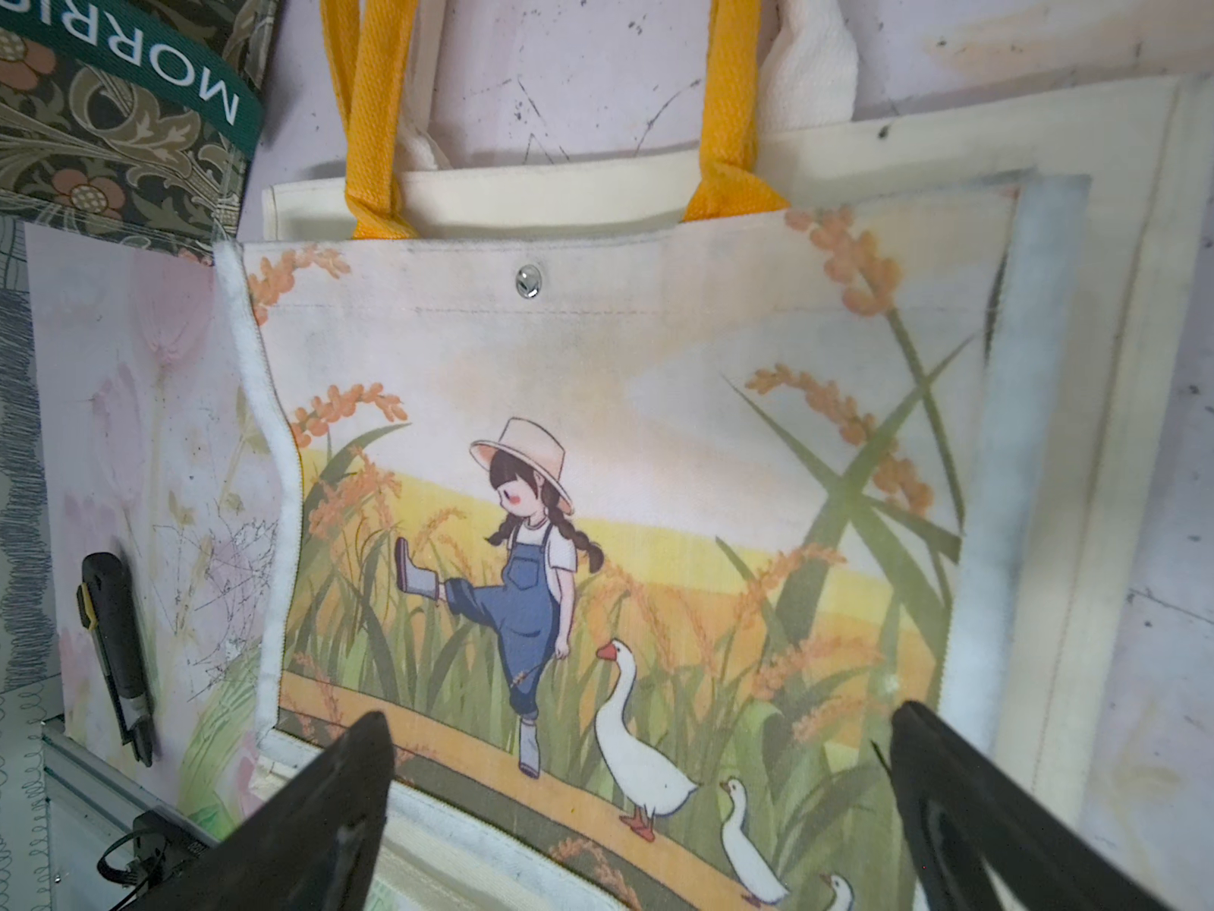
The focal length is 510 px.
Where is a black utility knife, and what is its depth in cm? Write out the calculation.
Position in the image: (116, 638)
Endpoints: (98, 552), (129, 745)
Size in the image = √((129 - 98)² + (745 - 552)²) = 195 px
Real size ≈ 14.2 cm
Distance from the camera = focal length · real size / size in the image = 510 · 14.2 / 195 = 37.1 cm
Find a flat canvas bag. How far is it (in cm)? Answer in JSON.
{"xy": [624, 473], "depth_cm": 18.9}
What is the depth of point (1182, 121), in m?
0.118
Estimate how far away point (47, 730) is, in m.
0.499
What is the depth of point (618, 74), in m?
0.197
